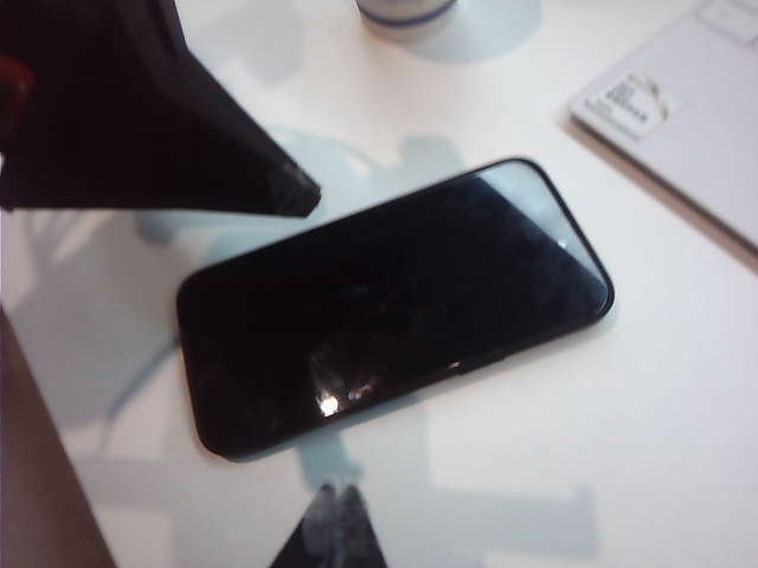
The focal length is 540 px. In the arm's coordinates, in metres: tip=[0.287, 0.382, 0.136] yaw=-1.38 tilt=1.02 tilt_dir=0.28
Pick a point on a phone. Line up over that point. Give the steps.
Phone: at (383, 302)
Where the gripper would land: (405, 522)
Offset right in the image ≈ -0.007 m
Offset up in the image ≈ 0.078 m
Image right, in the arm's axes = (cos(yaw), sin(yaw)) = (cos(-1.38), sin(-1.38)) = (0.190, -0.982)
Image up, in the arm's axes = (-sin(yaw), cos(yaw)) = (0.982, 0.190)
Move = offset right × image right + offset up × image up = -0.007 × (0.190, -0.982) + 0.078 × (0.982, 0.190) = (0.075, 0.022) m
New position = tip + move = (0.287, 0.382) + (0.075, 0.022) = (0.362, 0.404) m
Distance to move = √(0.075² + 0.022²) = 0.078 m
Already lined up (within 0.02 m)? 0.078 ≥ 0.02, so no
